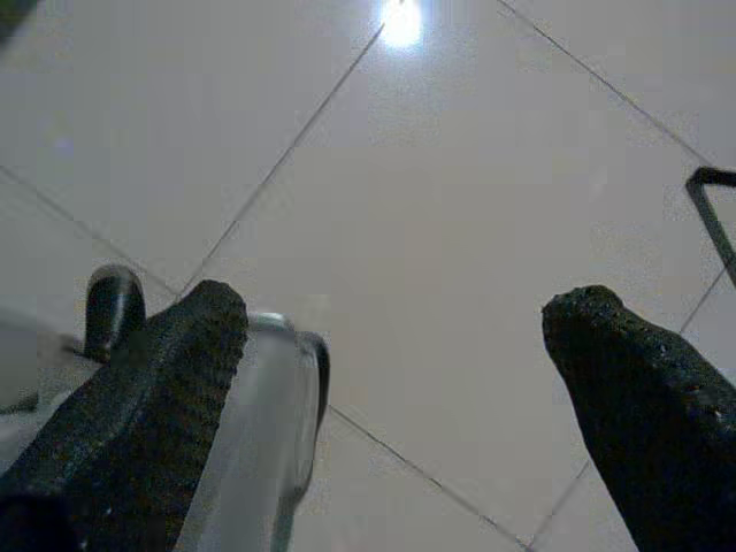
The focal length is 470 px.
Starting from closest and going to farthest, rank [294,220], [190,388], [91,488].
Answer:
1. [91,488]
2. [190,388]
3. [294,220]

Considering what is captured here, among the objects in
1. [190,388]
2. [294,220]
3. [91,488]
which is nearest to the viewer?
[91,488]

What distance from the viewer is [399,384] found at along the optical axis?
1.967 ft

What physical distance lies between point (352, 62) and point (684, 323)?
22.37 inches

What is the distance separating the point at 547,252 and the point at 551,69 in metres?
0.249

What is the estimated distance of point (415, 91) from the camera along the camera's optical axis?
2.023 feet

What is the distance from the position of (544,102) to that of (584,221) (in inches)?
6.65

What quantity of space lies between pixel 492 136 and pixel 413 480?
18.21 inches

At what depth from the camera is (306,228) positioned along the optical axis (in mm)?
602

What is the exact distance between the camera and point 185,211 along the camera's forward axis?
591mm

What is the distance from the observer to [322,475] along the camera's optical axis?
1.950 ft

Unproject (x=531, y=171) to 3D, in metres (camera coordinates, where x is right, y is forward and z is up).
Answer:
(0.219, 0.623, 0.132)

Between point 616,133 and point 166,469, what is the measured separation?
710 millimetres

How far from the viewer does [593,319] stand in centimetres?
8.5

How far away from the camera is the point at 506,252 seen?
24.21 inches

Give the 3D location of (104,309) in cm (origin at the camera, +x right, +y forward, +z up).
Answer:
(-30.9, 54.3, -4.6)

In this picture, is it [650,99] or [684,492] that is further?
[650,99]

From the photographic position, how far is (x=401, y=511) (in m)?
0.600

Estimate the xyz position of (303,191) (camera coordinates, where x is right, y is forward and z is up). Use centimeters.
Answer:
(-8.5, 60.4, 10.2)

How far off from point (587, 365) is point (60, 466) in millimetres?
85

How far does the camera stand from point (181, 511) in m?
0.074

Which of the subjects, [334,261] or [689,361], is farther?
[334,261]

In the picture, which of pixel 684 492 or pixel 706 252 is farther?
pixel 706 252
